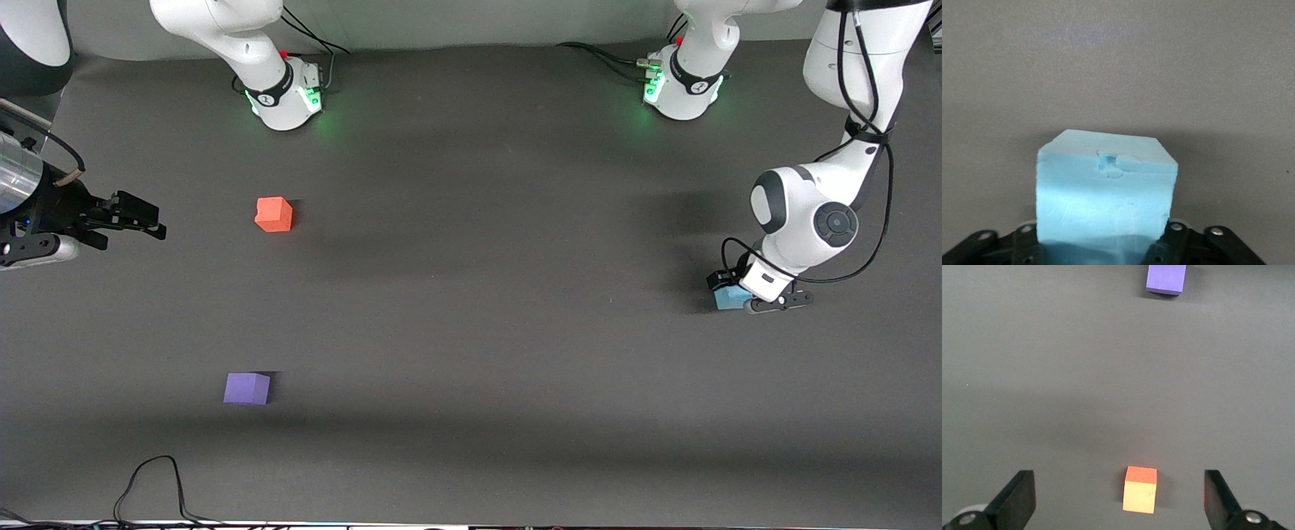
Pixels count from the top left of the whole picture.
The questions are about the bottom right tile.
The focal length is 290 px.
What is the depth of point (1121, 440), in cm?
60.0
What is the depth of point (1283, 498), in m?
0.592
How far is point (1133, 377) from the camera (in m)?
0.575
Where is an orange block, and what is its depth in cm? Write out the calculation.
Pixel: (1140, 490)
Edge pixels: (1137, 512), (1142, 467)
Apparent size = √((1142 - 1137)² + (512 - 467)²) = 45 px
Actual size ≈ 8.6 cm
Depth = focal length × actual size / apparent size = 290 × 8.6 / 45 = 55.4 cm
